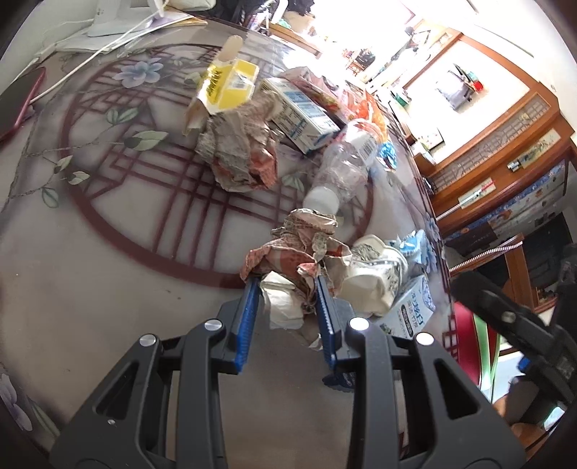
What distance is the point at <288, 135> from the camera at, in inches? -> The depth is 10.1 in.
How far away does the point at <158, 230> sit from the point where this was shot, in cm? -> It's 14.1 cm away.
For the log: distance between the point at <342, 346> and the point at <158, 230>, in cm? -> Straight line: 13.9 cm.
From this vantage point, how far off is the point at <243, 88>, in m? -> Roughly 0.183 m.
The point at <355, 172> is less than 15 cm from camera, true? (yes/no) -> No.
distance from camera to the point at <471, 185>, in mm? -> I'd say 1775 mm.
